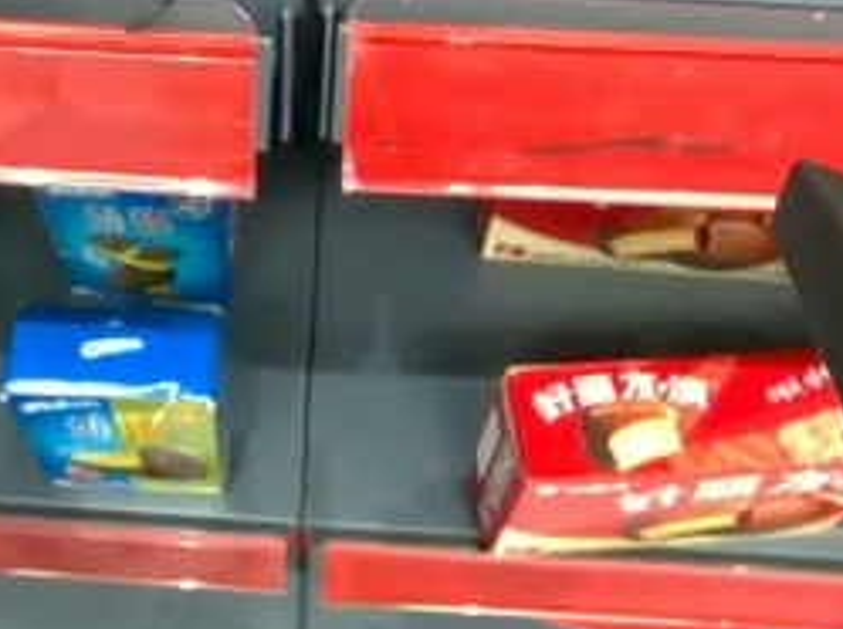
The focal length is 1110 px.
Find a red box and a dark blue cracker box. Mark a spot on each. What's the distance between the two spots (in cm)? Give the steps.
Red box: pixel (668, 448), depth ≈ 47.6 cm
Dark blue cracker box: pixel (110, 380), depth ≈ 47.2 cm
Offset across the image ≈ 24.1 cm
Depth offset = 47.6 − 47.2 = 0.4 cm
Straight-line distance = √(offset across the image² + depth offset²) = √(24.1² + 0.4²) = 24.1 cm
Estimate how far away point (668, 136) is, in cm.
23.7
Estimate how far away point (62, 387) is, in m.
0.473
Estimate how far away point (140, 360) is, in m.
0.476
